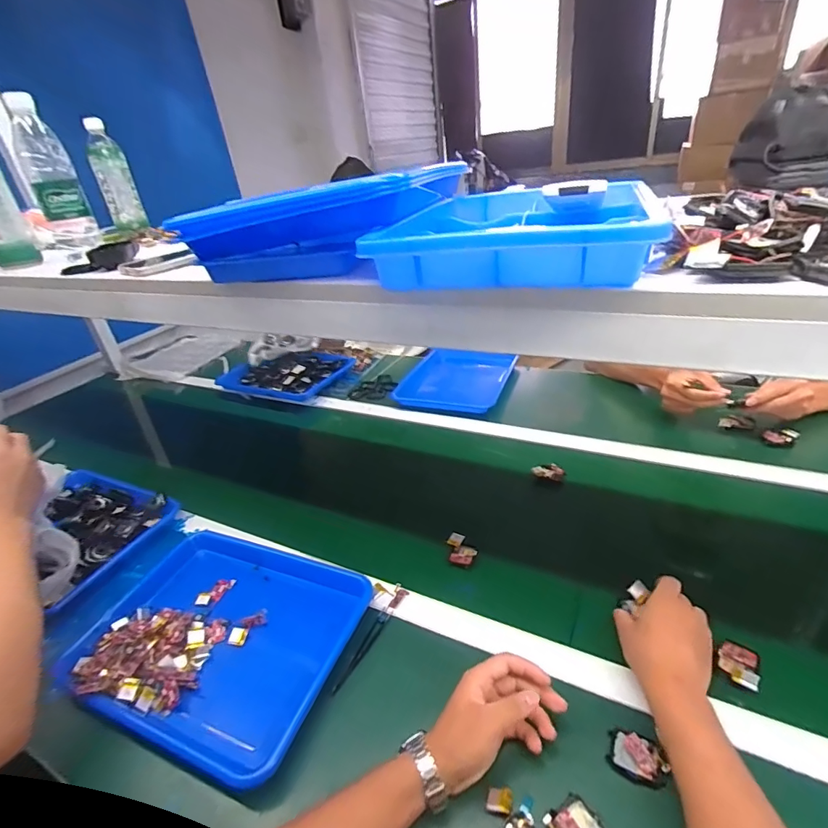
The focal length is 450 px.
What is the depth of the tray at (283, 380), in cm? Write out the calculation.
Edges: (215, 379), (353, 367)
Physical span across the view ≈ 39.0 cm
Span in pixels = √((353 - 215)² + (379 - 367)²) = 139 px
Depth = focal length · physical span / span in pixels = 450 · 39.0 / 139 = 126.3 cm
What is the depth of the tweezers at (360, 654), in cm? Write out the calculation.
Edges: (384, 611), (330, 693)
Physical span across the view ≈ 12.1 cm
Span in pixels = √((384 - 330)² + (693 - 611)²) = 98 px
Depth = focal length · physical span / span in pixels = 450 · 12.1 / 98 = 55.6 cm
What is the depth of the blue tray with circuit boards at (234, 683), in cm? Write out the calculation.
Edges: (304, 557), (187, 767)
Physical span across the view ≈ 31.5 cm
Span in pixels = √((304 - 187)² + (767 - 557)²) = 240 px
Depth = focal length · physical span / span in pixels = 450 · 31.5 / 240 = 59.1 cm
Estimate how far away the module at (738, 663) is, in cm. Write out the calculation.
Edges: (723, 642), (758, 692)
Physical span across the view ≈ 6.6 cm
Span in pixels = √((758 - 723)² + (692 - 642)²) = 61 px
Depth = focal length · physical span / span in pixels = 450 · 6.6 / 61 = 48.7 cm
